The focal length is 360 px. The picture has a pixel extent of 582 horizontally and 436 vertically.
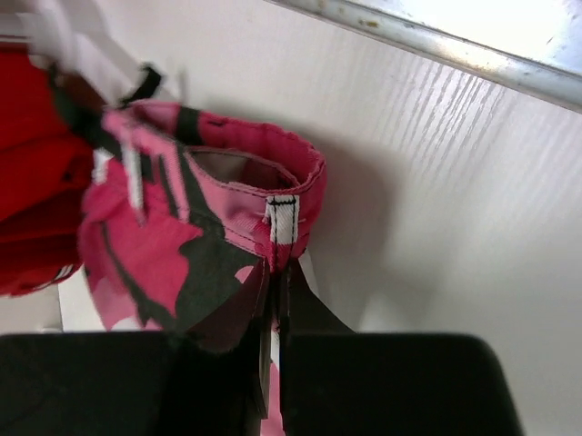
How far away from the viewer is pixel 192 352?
38 millimetres

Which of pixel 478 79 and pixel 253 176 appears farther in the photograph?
pixel 253 176

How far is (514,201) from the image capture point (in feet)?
0.43

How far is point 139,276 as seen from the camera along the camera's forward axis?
0.22 metres

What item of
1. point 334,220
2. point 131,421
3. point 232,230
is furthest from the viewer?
point 334,220

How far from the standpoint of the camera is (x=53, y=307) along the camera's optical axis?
2.062 ft

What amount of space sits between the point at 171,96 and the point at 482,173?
0.21 m

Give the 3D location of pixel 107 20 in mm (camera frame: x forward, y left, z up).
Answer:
(272, 142, 154)

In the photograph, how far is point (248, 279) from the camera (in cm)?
11.7

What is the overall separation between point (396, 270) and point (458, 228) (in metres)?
0.04

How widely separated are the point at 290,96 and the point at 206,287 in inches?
4.19

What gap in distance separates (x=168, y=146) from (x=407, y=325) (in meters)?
0.14

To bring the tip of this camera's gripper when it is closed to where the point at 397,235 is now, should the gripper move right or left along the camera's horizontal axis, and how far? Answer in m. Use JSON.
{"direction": "right", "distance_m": 0.053}

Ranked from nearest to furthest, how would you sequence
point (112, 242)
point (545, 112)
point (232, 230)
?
point (545, 112) → point (232, 230) → point (112, 242)

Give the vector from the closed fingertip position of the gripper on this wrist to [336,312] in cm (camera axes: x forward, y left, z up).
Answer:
(5.2, -2.9, -3.2)

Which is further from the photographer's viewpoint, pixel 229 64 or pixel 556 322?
pixel 229 64

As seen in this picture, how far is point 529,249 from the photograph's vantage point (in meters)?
0.13

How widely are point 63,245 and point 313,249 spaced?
0.20m

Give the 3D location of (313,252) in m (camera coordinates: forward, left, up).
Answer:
(0.201, -0.011, -0.018)

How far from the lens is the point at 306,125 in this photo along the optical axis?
0.18m

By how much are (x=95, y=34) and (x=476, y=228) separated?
29.7cm

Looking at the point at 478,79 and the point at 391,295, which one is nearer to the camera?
the point at 478,79

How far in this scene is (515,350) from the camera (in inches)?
5.61

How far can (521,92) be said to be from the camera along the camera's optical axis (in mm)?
122

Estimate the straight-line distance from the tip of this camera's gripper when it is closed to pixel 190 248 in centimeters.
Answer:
5.9

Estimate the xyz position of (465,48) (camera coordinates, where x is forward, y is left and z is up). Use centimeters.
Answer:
(13.1, -6.3, 6.3)

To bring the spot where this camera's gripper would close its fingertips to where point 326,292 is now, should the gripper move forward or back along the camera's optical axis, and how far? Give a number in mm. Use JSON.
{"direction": "forward", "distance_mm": 53}
